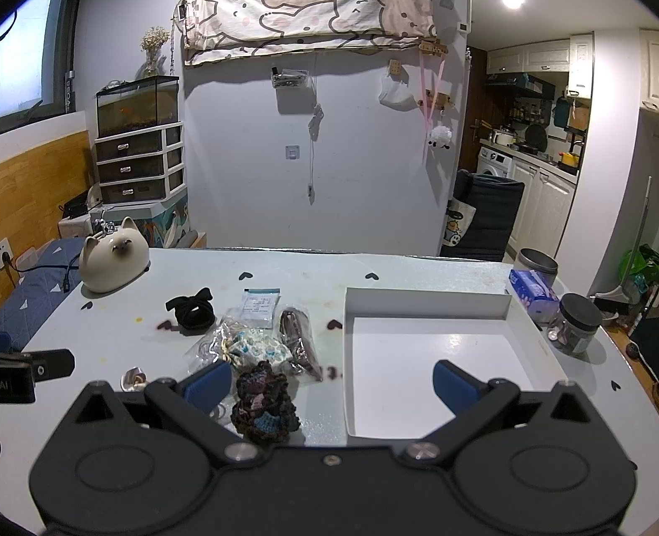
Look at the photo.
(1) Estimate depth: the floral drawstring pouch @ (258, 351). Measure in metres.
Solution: roughly 0.359 metres
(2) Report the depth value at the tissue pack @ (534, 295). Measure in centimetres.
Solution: roughly 49.2 centimetres
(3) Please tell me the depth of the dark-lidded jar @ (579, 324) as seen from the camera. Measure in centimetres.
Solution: roughly 39.8 centimetres
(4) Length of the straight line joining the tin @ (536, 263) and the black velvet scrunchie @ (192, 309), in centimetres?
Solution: roughly 75.0 centimetres
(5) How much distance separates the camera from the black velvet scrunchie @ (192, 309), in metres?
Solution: roughly 0.465 metres
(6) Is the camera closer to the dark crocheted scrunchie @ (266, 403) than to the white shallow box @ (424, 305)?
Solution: yes
